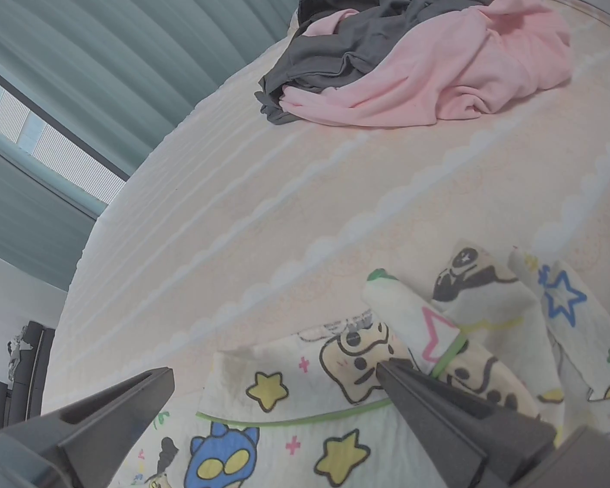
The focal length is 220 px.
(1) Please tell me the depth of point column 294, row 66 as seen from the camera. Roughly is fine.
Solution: 24 centimeters.
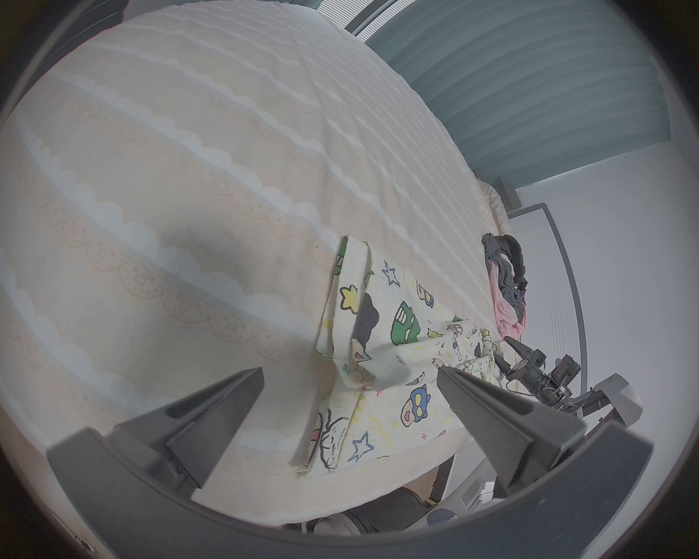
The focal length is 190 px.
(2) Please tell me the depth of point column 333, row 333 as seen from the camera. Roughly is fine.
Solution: 13 centimeters.
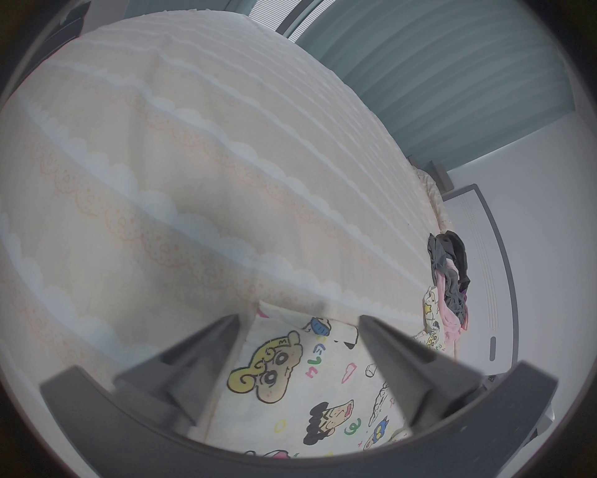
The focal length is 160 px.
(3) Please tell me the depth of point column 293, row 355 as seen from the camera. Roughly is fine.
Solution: 9 centimeters.
